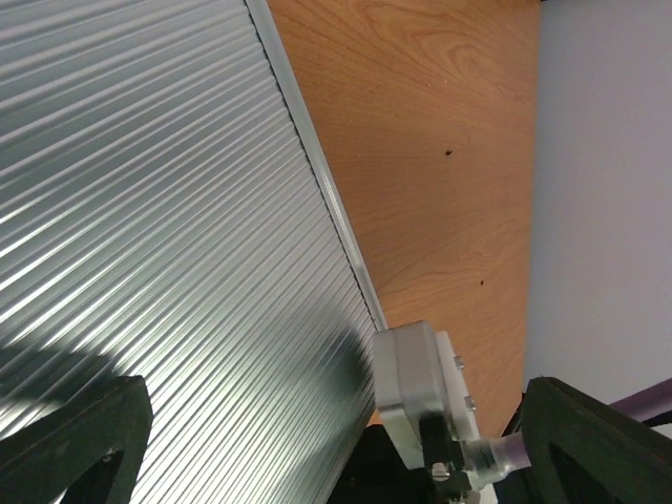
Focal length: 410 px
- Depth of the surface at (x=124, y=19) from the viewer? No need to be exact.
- About 12 cm
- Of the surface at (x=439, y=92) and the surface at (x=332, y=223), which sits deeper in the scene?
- The surface at (x=439, y=92)
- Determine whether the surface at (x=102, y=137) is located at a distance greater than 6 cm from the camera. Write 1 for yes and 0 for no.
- 1
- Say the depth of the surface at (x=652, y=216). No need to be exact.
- About 64 cm
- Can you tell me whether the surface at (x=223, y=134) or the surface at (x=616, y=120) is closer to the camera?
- The surface at (x=223, y=134)
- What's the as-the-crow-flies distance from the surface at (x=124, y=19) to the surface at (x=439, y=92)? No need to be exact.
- About 30 cm
